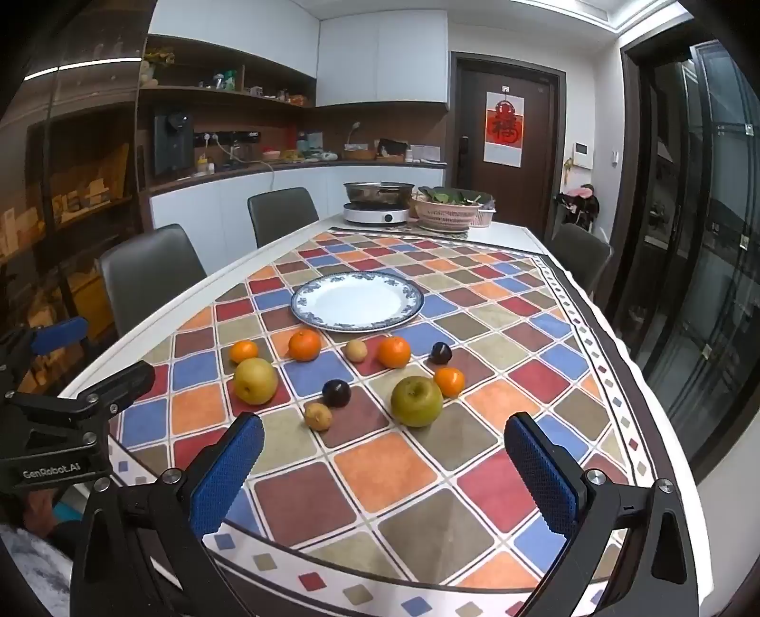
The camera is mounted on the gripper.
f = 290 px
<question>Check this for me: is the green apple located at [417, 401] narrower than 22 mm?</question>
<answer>No</answer>
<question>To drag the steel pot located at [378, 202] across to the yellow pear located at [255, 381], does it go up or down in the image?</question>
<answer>Down</answer>
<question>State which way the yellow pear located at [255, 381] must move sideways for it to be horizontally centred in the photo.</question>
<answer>Right</answer>
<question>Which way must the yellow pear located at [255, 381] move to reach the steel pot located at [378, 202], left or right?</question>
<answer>Right</answer>
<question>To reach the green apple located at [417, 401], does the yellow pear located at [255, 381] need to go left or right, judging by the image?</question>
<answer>Right</answer>
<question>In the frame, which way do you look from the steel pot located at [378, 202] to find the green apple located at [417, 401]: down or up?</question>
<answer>Down</answer>
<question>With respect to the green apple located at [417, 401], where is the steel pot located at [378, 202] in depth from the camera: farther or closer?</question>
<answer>Farther</answer>
